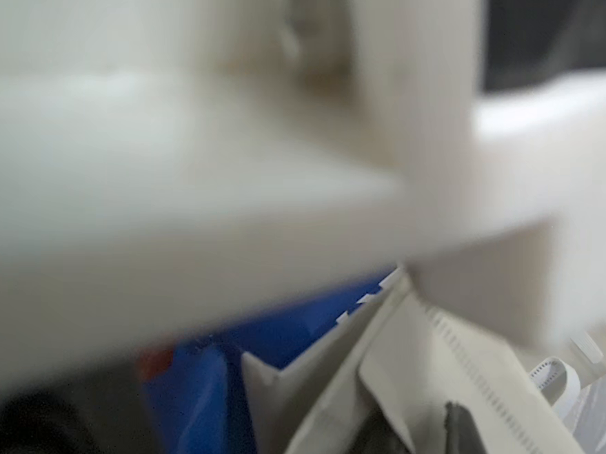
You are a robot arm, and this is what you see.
1. How far back from the lens is point <577, 350> (millimetres)? A rough figure will do.
293
2. Point <604, 380> and point <451, 419>: which of them is farther from the lens?
point <604, 380>
3. Point <484, 400> is how far from the camera (millimetres)? A rough figure will do.
110
